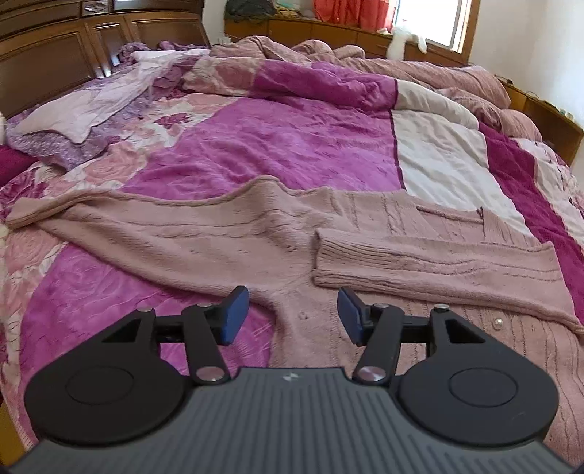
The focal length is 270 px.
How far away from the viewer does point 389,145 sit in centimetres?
54.0

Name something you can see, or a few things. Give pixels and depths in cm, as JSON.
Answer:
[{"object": "dusty-pink knitted cardigan", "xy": [277, 233], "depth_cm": 27.4}, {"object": "patchwork quilt", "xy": [274, 146], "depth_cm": 46.1}]

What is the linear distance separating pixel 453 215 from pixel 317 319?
28.8 centimetres

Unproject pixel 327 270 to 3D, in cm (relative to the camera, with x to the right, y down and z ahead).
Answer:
(3.2, 3.8, 24.9)

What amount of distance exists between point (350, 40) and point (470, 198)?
2.083 metres

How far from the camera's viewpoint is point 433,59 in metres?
1.769

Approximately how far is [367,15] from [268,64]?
196.0 cm

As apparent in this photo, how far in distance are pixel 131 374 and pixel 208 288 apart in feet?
0.577

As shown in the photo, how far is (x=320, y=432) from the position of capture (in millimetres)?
42

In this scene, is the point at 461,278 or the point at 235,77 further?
the point at 235,77

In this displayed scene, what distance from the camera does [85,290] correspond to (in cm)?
20.7

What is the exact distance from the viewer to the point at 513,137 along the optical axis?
2.372 ft

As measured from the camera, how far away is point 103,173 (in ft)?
1.122

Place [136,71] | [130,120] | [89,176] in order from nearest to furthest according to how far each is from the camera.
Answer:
[89,176] < [130,120] < [136,71]

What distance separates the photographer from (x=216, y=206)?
0.318 m

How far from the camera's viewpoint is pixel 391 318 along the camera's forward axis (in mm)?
90

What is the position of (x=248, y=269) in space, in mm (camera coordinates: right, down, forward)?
(-40, 37, 245)

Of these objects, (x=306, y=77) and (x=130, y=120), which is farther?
(x=306, y=77)
